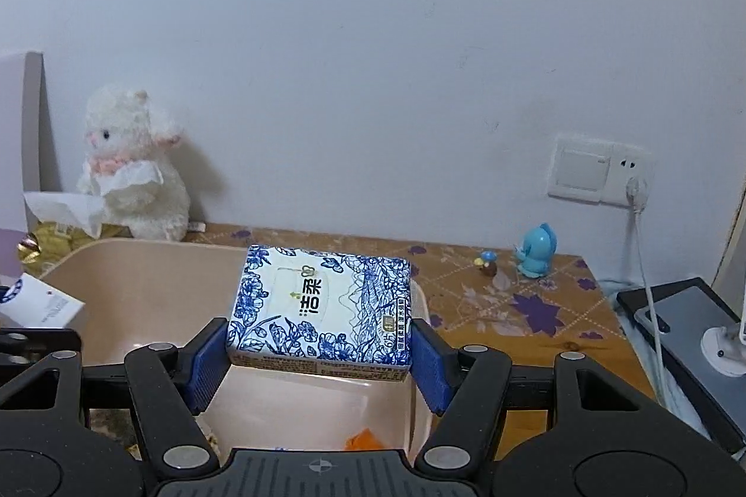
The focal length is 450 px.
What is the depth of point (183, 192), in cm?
60.0
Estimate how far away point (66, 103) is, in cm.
61.8
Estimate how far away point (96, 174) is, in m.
0.529
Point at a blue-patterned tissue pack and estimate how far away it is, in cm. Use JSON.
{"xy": [323, 305], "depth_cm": 13.2}
